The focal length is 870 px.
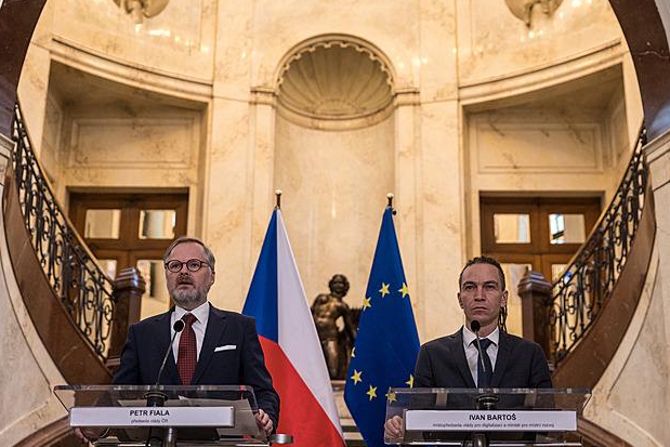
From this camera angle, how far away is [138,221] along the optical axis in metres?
11.6

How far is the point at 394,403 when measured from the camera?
100 inches

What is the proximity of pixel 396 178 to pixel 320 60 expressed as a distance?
6.92ft

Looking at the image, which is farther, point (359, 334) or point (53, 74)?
point (53, 74)

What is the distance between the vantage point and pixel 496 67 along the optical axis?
35.9 ft

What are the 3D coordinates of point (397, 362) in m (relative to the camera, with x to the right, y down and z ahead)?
(0.36, 0.79, 4.96)

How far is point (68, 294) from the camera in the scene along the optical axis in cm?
709

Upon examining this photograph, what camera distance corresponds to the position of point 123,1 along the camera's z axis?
10.9 meters

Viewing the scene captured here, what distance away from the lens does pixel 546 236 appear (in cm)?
1160

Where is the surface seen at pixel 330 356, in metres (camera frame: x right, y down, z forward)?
(-0.04, 1.38, 8.97)

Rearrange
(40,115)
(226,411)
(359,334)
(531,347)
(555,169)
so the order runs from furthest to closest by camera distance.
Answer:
(555,169)
(40,115)
(359,334)
(531,347)
(226,411)

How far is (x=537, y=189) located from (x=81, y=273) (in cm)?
635

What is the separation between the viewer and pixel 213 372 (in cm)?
309

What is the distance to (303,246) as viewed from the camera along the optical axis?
11.4 m

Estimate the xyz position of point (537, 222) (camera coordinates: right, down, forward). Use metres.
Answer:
(2.72, -0.01, 11.64)

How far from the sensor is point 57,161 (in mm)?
11264

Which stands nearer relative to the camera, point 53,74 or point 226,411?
point 226,411

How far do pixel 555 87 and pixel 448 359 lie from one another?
8256mm

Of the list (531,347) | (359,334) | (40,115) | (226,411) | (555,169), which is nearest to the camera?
(226,411)

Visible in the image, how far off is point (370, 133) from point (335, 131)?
52cm

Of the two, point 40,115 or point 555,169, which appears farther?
point 555,169

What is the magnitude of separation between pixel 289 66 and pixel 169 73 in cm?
156

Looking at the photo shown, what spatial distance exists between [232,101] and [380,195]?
233cm
